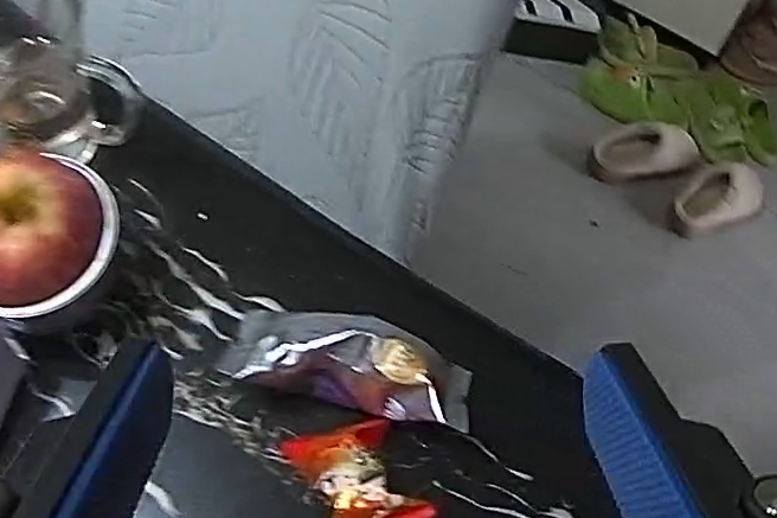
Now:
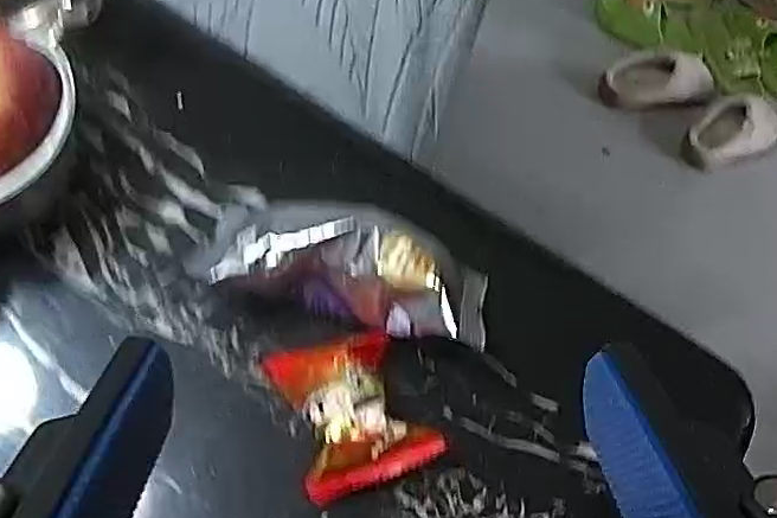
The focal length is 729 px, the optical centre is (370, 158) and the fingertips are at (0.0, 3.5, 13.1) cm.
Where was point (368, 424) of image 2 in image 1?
[371, 496]
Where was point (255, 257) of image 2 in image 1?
[275, 359]
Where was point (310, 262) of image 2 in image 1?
[321, 361]
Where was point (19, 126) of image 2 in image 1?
[70, 248]
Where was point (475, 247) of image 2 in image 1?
[460, 344]
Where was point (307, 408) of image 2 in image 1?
[319, 483]
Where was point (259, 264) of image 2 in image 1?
[278, 364]
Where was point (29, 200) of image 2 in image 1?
[75, 308]
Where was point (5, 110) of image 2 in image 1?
[58, 235]
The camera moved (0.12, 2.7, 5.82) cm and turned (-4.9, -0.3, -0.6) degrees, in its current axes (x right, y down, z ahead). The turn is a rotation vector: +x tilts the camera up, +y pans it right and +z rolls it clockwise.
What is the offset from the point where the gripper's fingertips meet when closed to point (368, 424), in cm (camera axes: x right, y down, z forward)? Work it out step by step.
Same point in image 1: (371, 496)
Lens distortion: too large to triangulate
Depth ~ 25.7 cm
Right of the camera ~ -0.1 cm
Down from the camera ~ 9.8 cm
From the fingertips = (right, down, depth) - fingertips = (-0.1, 9.8, 25.7) - (0.0, 3.5, 13.1) = (-0.1, 6.3, 12.6) cm
Between the fingers? no
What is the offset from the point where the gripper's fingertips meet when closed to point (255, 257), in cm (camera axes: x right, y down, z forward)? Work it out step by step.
Same point in image 1: (275, 359)
Lens distortion: too large to triangulate
Depth ~ 28.2 cm
Right of the camera = (x - centre x) * depth / focal length = (255 - 370) * 28.2 / 729 = -4.4 cm
Down from the camera = (y - centre y) * depth / focal length = (257 - 158) * 28.2 / 729 = 3.8 cm
From the fingertips = (right, down, depth) - fingertips = (-4.4, 3.8, 28.2) - (0.0, 3.5, 13.1) = (-4.4, 0.3, 15.1) cm
Between the fingers? no
